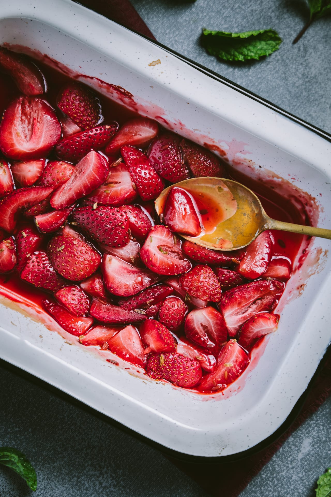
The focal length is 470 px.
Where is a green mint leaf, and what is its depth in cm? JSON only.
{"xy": [240, 44], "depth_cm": 28.8}
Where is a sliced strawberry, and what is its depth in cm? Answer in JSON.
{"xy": [249, 301], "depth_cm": 27.2}
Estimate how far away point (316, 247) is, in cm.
26.2
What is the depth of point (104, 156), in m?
0.279
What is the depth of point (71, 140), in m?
0.268
